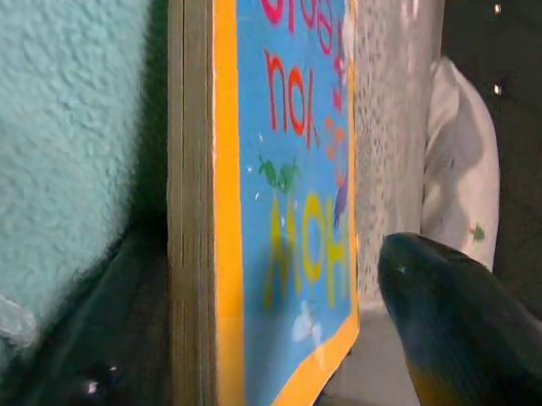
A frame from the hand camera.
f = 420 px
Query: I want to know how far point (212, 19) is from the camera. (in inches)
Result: 3.3
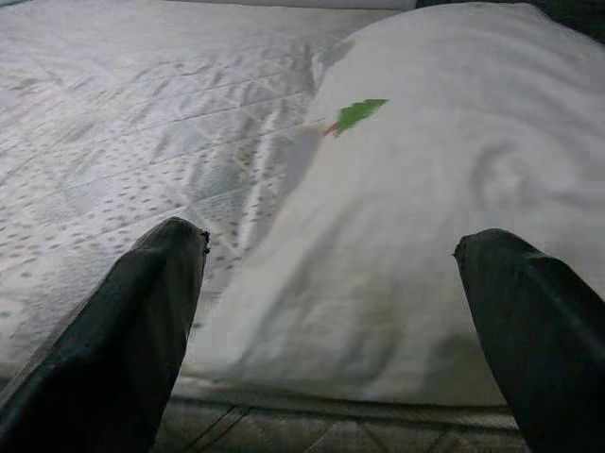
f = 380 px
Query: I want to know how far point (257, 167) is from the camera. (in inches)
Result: 19.6
